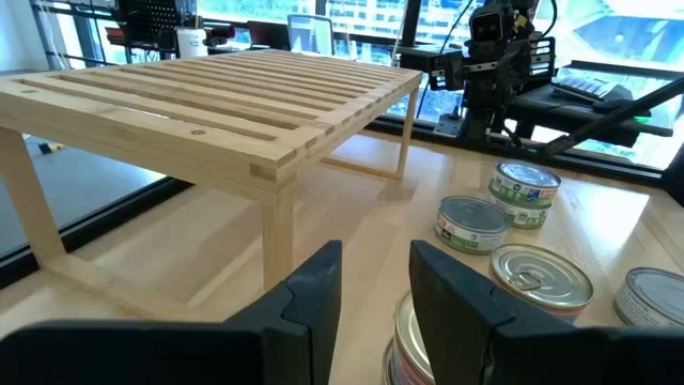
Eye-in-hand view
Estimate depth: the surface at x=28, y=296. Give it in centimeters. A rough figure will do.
28cm
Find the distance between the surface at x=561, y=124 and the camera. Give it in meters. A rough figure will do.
0.89m
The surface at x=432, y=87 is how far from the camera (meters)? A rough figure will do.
0.58m
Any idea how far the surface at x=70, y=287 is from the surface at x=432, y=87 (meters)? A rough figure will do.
0.54m
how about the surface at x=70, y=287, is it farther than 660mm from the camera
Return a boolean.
False
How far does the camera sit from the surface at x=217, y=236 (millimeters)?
377mm
